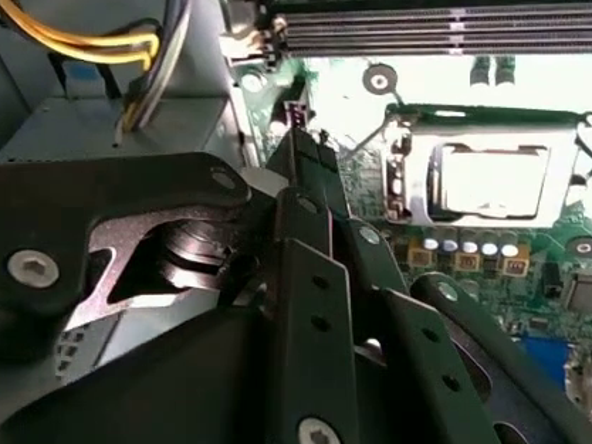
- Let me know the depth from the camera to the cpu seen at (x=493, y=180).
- around 20cm
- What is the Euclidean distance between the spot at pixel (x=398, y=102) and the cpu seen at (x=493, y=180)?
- around 4cm
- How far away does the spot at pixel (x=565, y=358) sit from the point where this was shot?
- around 26cm
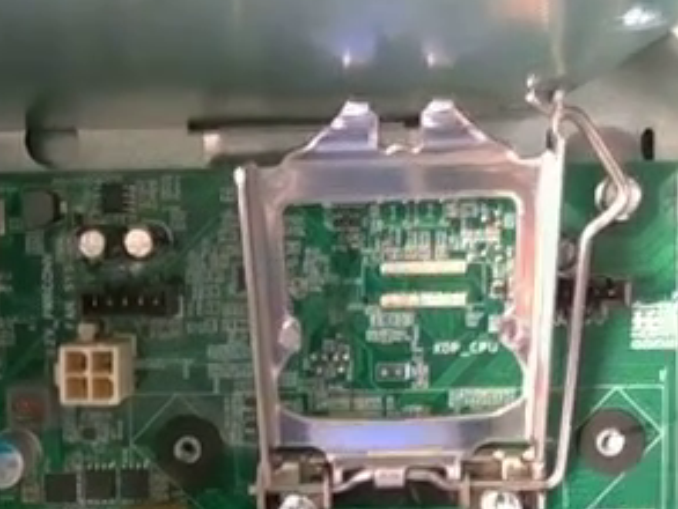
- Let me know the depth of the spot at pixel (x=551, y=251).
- around 14cm
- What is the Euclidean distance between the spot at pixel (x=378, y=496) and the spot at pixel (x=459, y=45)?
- around 9cm
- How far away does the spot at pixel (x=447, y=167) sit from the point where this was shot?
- around 13cm
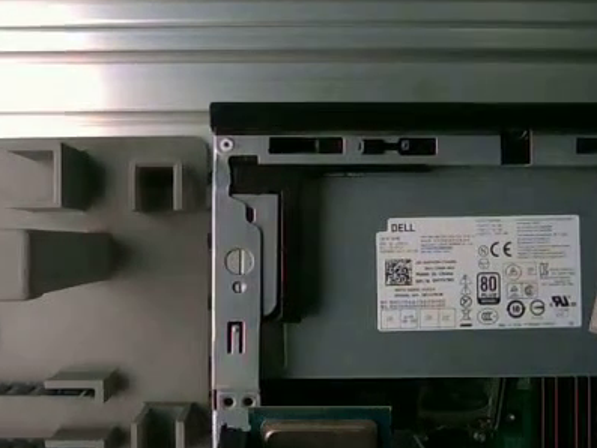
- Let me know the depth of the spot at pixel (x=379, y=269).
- around 22cm
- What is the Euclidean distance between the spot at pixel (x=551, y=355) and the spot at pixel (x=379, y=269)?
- around 7cm
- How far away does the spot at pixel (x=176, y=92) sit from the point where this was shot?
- around 38cm
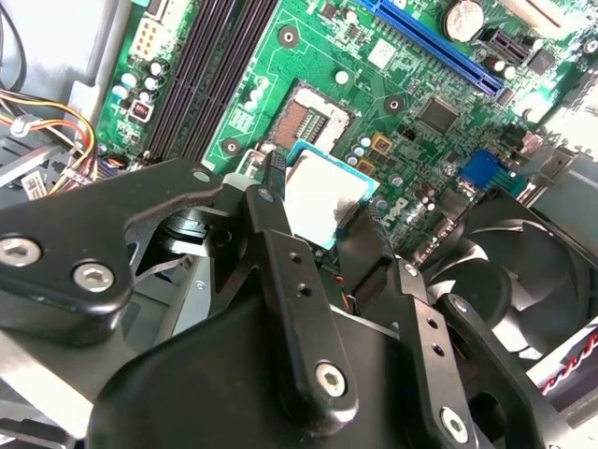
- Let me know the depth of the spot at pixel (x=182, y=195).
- around 10cm
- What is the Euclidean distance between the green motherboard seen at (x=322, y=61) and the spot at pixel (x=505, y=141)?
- around 13cm
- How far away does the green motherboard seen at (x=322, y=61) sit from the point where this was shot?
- around 22cm
